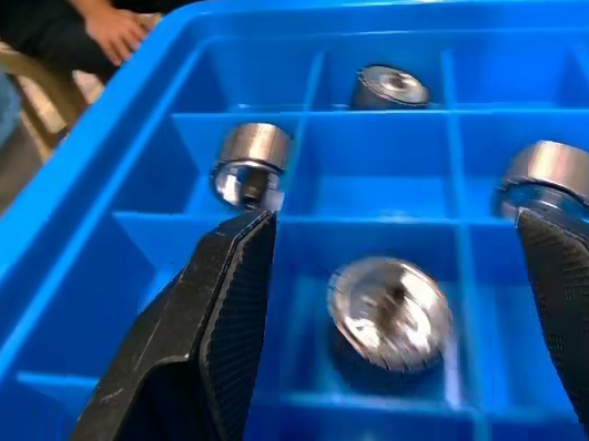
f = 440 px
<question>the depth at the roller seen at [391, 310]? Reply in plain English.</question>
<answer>Along the camera's viewing axis, the roller seen at [391, 310] is 122 millimetres out.</answer>
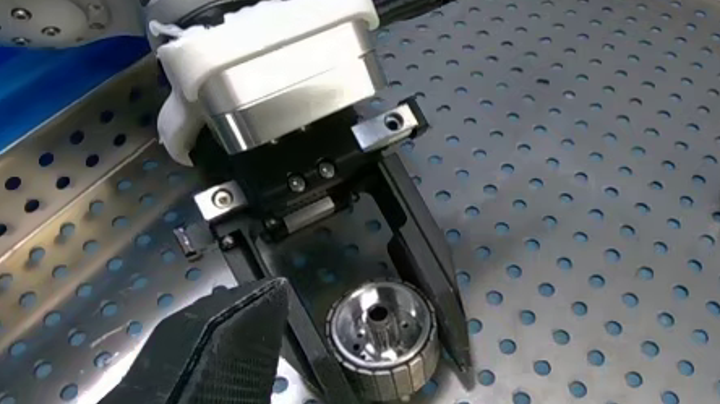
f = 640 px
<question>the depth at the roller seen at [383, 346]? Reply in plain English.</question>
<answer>Along the camera's viewing axis, the roller seen at [383, 346] is 208 millimetres out.</answer>
